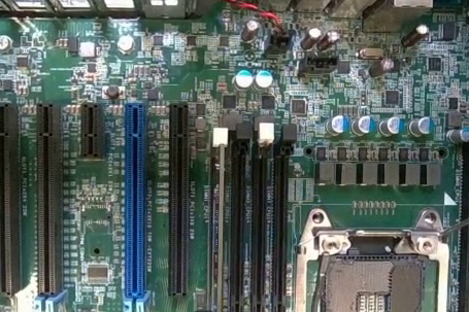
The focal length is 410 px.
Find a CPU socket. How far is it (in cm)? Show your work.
Pixel: (370, 306)
Edge pixels: (295, 301), (446, 301)
Size in pixels = 446 - 295 = 151 px
Real size: about 7.6 cm
Distance = focal length * real size / size in pixels = 410 * 7.6 / 151 = 20.6 cm
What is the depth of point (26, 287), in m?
0.198
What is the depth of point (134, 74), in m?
0.195
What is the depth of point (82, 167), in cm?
19.6
